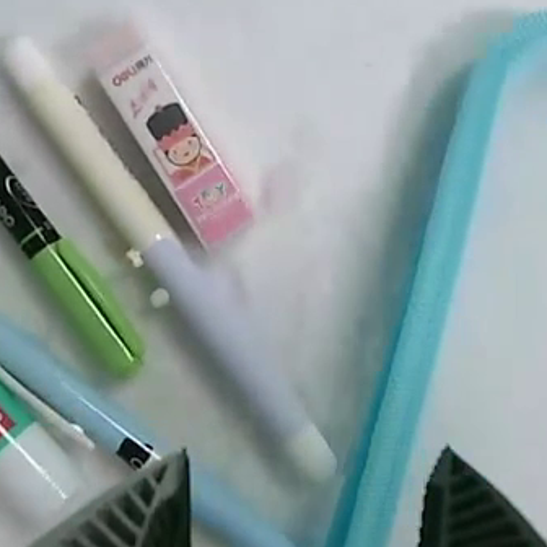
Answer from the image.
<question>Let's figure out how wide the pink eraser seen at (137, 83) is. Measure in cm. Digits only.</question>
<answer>1.4</answer>
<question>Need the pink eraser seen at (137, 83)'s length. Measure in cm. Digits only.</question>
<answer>5.3</answer>
